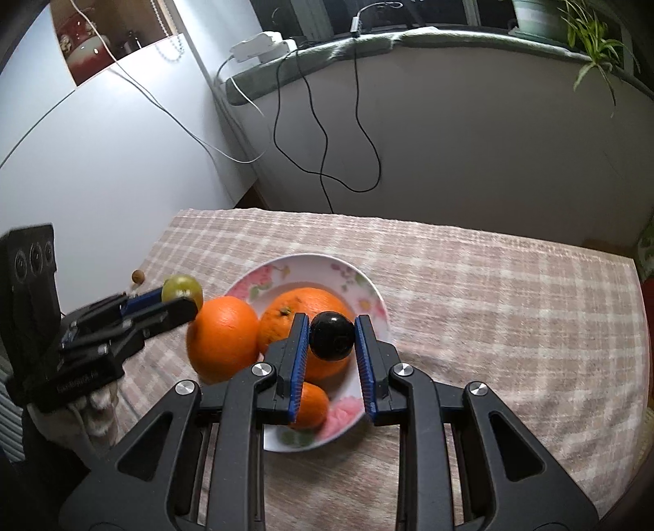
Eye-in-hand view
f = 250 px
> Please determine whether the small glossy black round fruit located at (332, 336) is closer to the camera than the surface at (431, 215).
yes
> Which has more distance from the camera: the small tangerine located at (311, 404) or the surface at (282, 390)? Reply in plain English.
It would be the small tangerine located at (311, 404).
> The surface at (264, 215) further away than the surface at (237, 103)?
no
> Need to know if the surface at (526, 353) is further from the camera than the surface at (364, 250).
no
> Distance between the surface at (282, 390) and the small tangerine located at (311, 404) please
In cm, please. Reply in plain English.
approx 8.3 centimeters
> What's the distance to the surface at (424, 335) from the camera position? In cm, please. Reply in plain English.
19.3 centimeters.
